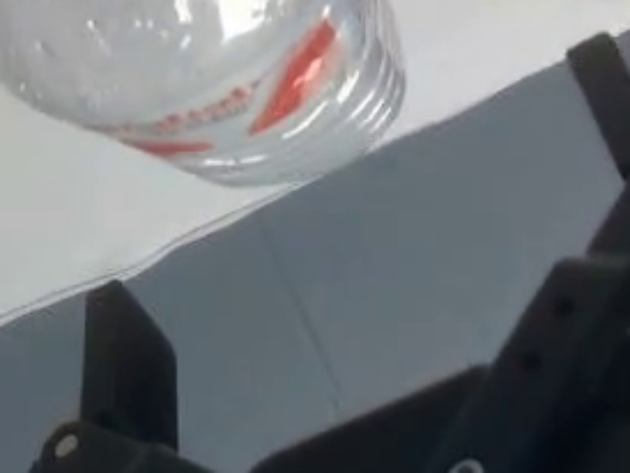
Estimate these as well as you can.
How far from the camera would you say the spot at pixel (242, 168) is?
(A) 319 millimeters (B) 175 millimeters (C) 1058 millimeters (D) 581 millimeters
(A)
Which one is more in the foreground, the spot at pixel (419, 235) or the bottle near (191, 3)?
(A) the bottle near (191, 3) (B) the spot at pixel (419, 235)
(A)
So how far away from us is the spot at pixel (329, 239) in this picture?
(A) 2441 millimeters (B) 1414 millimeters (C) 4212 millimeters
(B)
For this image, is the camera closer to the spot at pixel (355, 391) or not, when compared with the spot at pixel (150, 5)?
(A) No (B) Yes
(A)
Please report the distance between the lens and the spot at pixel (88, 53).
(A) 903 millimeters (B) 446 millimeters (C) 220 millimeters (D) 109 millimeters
(C)
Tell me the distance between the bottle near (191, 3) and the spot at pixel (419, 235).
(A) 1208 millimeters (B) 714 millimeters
(A)
